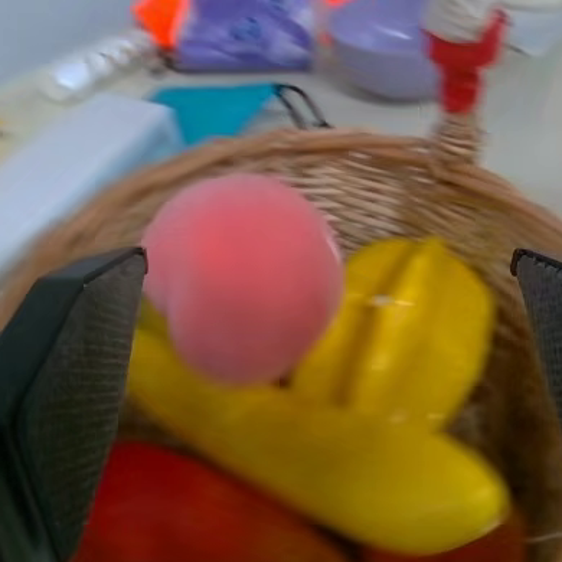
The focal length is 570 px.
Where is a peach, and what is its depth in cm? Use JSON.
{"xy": [239, 277], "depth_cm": 17.1}
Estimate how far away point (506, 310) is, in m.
0.215
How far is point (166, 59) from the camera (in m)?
0.548
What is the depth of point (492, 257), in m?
0.218
